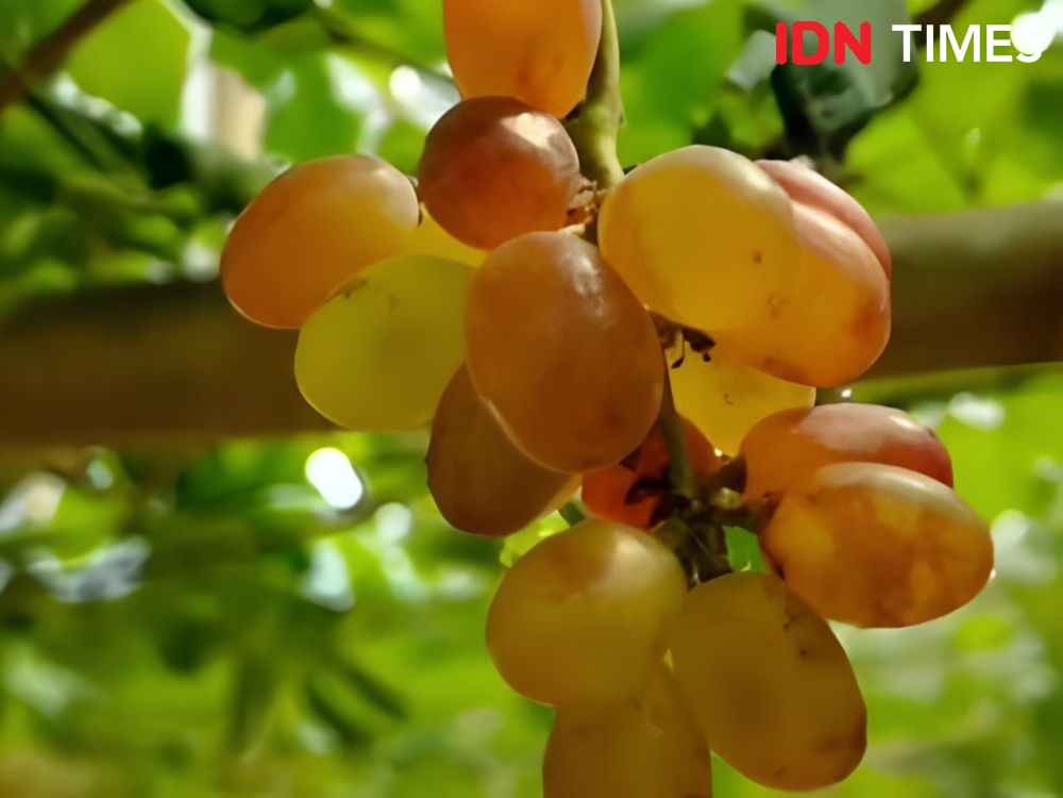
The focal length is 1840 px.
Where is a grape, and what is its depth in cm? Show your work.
Position in the image: (563, 352)
Endpoints: (515, 239), (612, 463)
Size in pixels = √((612 − 515)² + (463 − 239)²) = 244 px
True size ≈ 2.4 cm
Depth = focal length × true size ÷ size in pixels = 1840 × 2.4 ÷ 244 = 18.1 cm
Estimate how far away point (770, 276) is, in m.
0.186
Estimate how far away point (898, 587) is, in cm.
18.7
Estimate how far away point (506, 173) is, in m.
0.197
